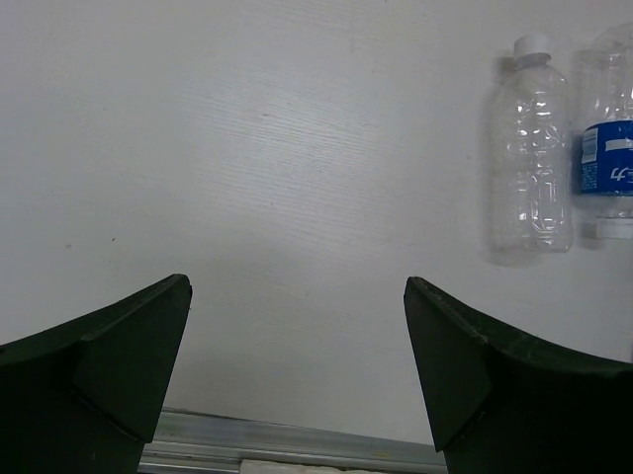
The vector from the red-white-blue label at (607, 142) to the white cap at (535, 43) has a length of 11.8 centimetres.
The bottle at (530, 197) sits 41.0 centimetres from the camera.
